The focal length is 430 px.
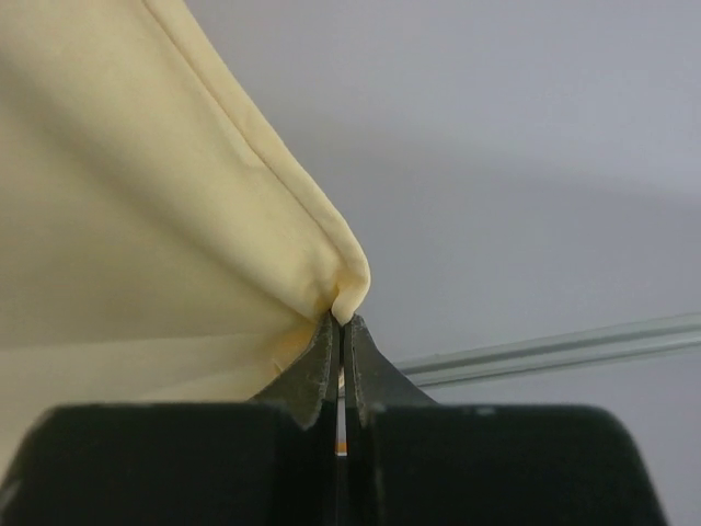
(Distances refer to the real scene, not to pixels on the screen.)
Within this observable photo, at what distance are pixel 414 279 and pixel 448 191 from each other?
0.106 meters

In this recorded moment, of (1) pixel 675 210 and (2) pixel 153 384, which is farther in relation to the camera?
(1) pixel 675 210

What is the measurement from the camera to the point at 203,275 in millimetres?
169

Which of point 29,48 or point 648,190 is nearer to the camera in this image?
point 29,48

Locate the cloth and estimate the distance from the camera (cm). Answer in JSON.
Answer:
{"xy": [144, 219], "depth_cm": 16.2}

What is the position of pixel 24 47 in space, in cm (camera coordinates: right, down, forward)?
(-10.6, -7.1, 13.9)

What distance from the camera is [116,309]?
0.175 metres

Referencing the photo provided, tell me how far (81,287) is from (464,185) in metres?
0.269

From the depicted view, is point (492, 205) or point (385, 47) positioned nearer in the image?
point (385, 47)

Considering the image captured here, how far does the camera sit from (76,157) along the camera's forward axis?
0.504 ft

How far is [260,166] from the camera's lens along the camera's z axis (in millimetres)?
148

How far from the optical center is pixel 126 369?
185 mm

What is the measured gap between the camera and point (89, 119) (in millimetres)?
147

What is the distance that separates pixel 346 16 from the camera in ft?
0.818

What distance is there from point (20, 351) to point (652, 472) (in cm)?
60.9

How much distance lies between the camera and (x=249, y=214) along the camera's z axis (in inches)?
6.03

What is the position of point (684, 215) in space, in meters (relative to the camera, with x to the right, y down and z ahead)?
(0.268, -0.039, 0.338)

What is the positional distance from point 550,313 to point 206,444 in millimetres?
467
